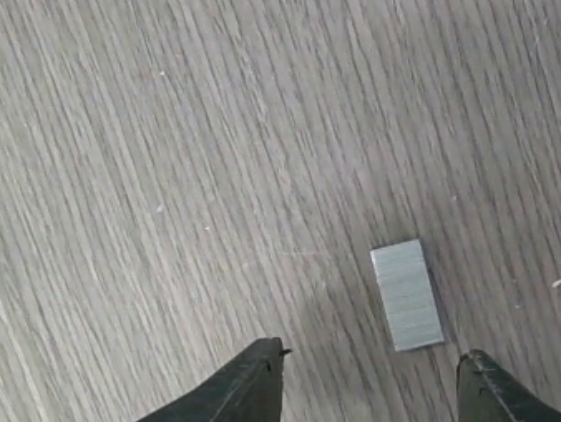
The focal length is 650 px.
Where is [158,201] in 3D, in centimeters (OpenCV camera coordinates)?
(-3.1, -0.2, 17.5)

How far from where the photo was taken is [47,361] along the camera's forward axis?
0.19m

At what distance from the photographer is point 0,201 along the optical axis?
18.7 centimetres

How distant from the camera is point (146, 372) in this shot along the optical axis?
180mm

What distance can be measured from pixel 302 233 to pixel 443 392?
0.178 ft

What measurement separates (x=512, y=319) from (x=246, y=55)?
0.09 metres

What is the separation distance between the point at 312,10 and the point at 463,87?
0.04m

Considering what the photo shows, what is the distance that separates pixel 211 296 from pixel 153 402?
3.5cm

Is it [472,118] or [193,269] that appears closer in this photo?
[472,118]

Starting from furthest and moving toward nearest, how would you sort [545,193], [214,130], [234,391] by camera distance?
[214,130], [545,193], [234,391]

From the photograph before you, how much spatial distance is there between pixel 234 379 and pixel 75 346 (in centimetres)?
8.5

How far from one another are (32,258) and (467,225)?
0.12 meters

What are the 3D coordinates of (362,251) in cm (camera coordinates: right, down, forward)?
(2.1, 1.0, 16.2)

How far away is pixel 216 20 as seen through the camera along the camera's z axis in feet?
0.55

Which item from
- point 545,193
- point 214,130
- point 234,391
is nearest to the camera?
point 234,391

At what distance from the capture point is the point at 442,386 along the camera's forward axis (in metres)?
0.16

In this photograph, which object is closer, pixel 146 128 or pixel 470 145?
pixel 470 145

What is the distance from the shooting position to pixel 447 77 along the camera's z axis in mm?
154

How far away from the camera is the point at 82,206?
0.18m

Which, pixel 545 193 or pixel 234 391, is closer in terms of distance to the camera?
pixel 234 391

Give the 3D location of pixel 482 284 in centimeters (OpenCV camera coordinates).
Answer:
(5.0, 1.8, 15.5)

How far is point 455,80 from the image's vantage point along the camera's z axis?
15.3 centimetres

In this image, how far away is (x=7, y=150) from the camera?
0.18 meters
